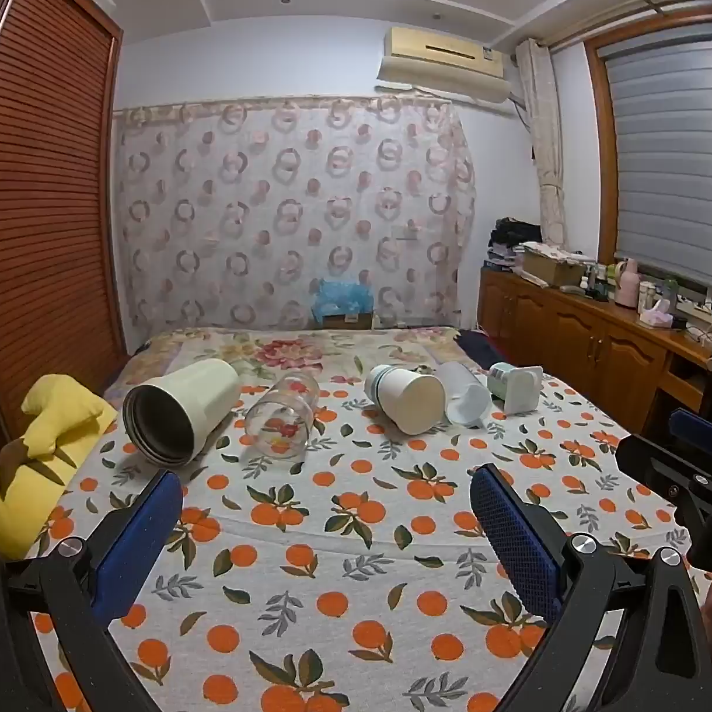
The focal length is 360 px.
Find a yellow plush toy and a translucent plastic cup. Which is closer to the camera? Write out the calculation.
Yellow plush toy: pixel (37, 466), depth ≈ 41.2 cm
Translucent plastic cup: pixel (277, 423), depth ≈ 35.7 cm
Depths: 35.7 < 41.2
Closer to the camera: translucent plastic cup
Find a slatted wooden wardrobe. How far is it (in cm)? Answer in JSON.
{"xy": [31, 305], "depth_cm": 70.2}
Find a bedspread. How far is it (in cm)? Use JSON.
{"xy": [339, 584], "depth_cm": 21.9}
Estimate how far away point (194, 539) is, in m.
0.25
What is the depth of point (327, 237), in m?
2.13
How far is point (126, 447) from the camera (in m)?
0.36
